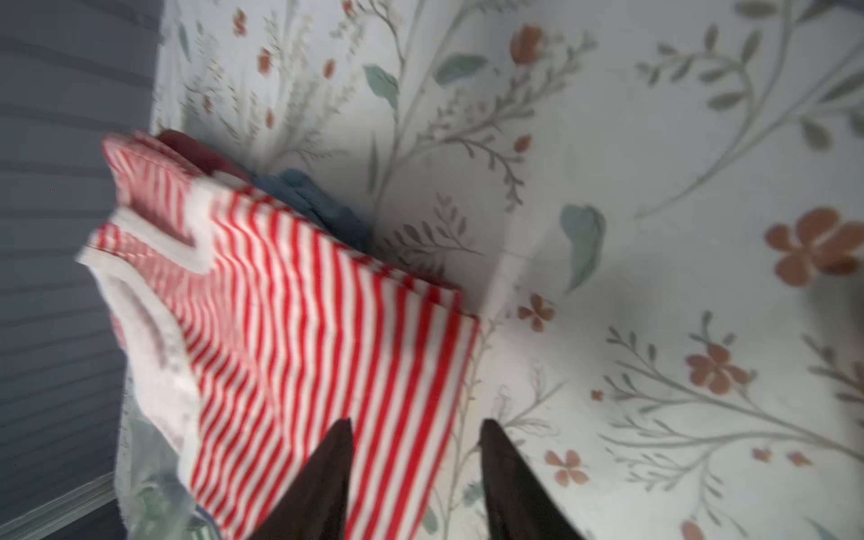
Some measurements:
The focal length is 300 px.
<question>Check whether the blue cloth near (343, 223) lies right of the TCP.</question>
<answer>no</answer>
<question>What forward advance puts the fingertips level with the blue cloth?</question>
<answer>about 9 cm</answer>
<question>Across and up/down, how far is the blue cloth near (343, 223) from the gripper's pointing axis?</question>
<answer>left by 4 cm / up by 4 cm</answer>
